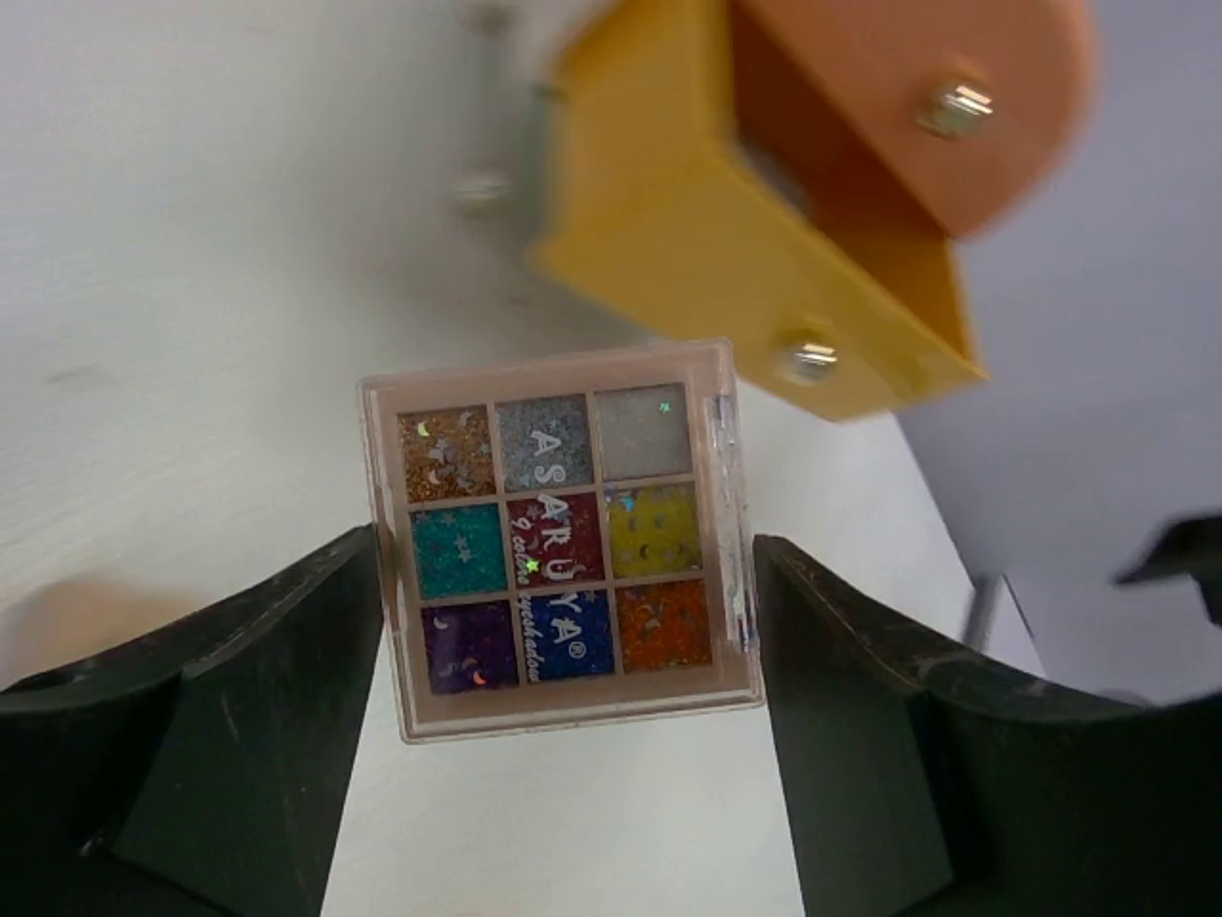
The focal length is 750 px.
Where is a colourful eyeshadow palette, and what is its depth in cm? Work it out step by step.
Location: (558, 497)
Endpoints: (543, 362), (584, 721)
Size in the image = sqrt((584 - 543)^2 + (721 - 362)^2) = 361 px
Real size: about 6.7 cm
Depth = focal length * real size / size in the image = 750 * 6.7 / 361 = 13.9 cm
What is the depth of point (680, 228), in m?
0.243
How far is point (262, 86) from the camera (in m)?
0.310
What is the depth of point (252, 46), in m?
0.311
